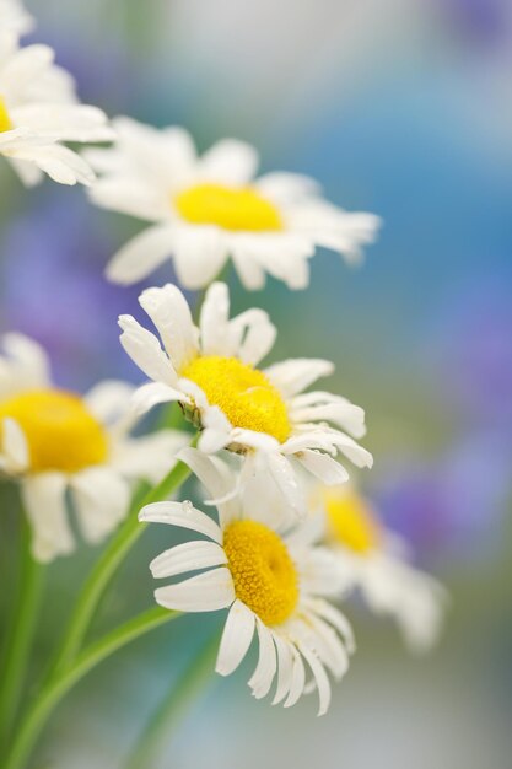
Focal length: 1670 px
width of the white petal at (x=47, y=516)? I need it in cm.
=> 0.5 centimetres
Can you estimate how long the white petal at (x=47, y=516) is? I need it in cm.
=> 1.1 centimetres
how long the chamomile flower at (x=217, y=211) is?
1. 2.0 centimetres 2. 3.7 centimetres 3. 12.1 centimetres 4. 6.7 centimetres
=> 2. 3.7 centimetres
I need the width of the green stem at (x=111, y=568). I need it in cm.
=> 0.2 centimetres
